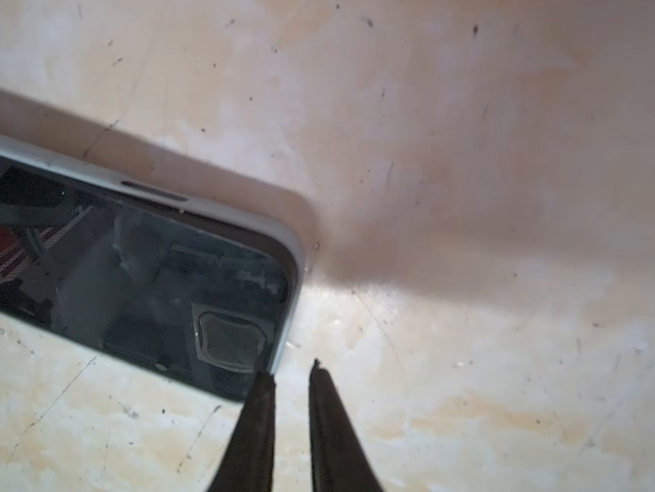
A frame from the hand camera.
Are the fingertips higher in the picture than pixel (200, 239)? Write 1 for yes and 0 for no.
0
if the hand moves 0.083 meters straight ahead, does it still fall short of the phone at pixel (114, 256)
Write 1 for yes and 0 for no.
0
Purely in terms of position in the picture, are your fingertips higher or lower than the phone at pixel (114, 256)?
lower
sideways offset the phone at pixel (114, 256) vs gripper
0.060 meters left
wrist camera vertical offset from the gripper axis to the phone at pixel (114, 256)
0.019 meters up
